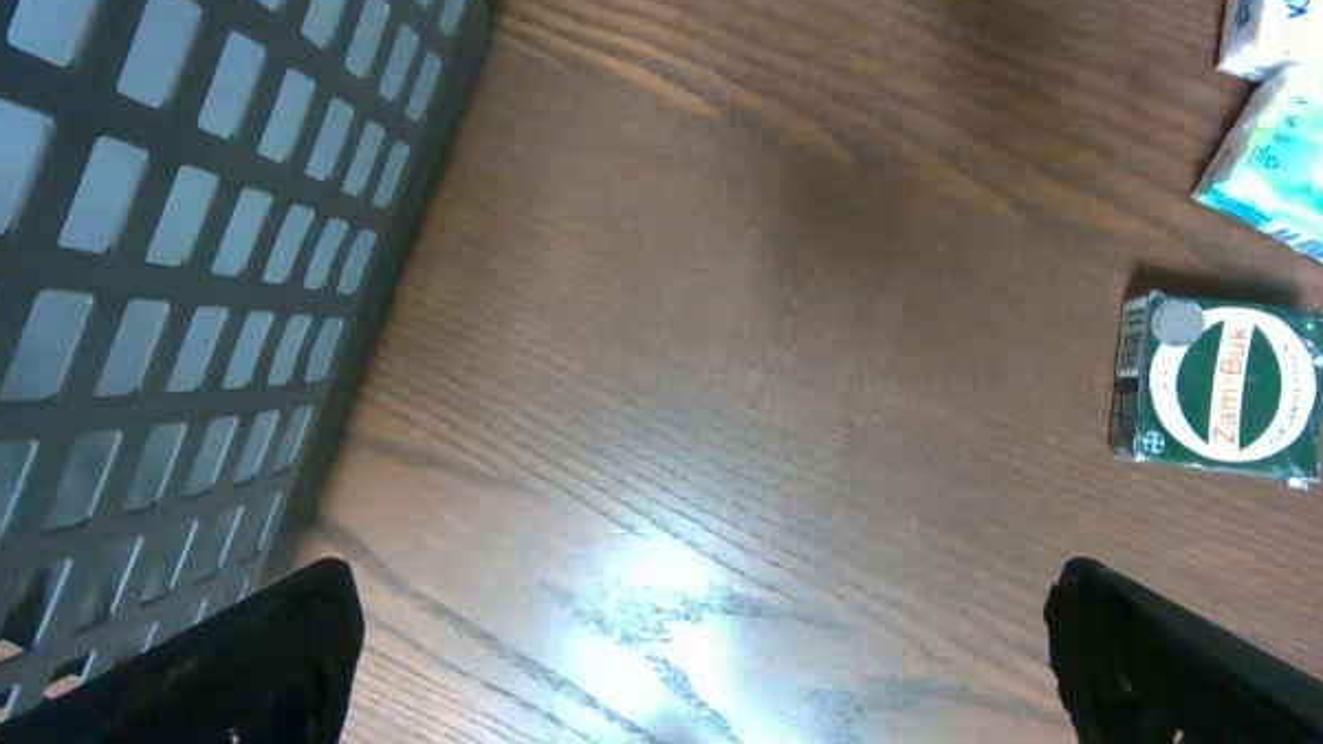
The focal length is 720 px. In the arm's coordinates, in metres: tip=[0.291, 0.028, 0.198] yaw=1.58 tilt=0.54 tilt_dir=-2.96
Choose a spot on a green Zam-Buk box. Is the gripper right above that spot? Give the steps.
Green Zam-Buk box: pixel (1222, 359)
Where the gripper would land: (745, 468)
Gap right in the picture ~ 0.174 m
Gap up in the picture ~ 0.044 m
Picture right, in the arm's axes = (cos(yaw), sin(yaw)) = (cos(1.58), sin(1.58)) = (-0.009, 1.000)
Picture up, in the arm's axes = (-sin(yaw), cos(yaw)) = (-1.000, -0.009)
Move = gap right * picture right + gap up * picture up = 0.174 * (-0.009, 1.000) + 0.044 * (-1.000, -0.009) = (-0.046, 0.174) m
New position = tip + move = (0.291, 0.028) + (-0.046, 0.174) = (0.245, 0.202) m
Distance to move = sqrt((-0.046)**2 + 0.174**2) = 0.180 m
Lined up (within 0.02 m)? 0.180 >= 0.02, so no
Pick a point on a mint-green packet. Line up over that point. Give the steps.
Mint-green packet: pixel (1299, 174)
Where the gripper would land: (745, 468)
Gap right in the picture ~ 0.199 m
Gap up in the picture ~ 0.110 m
Picture right, in the arm's axes = (cos(yaw), sin(yaw)) = (cos(1.58), sin(1.58)) = (-0.009, 1.000)
Picture up, in the arm's axes = (-sin(yaw), cos(yaw)) = (-1.000, -0.009)
Move = gap right * picture right + gap up * picture up = 0.199 * (-0.009, 1.000) + 0.110 * (-1.000, -0.009) = (-0.112, 0.198) m
New position = tip + move = (0.291, 0.028) + (-0.112, 0.198) = (0.179, 0.226) m
Distance to move = sqrt((-0.112)**2 + 0.198**2) = 0.227 m
Lined up to begin with (within 0.02 m)? 0.227 >= 0.02, so no
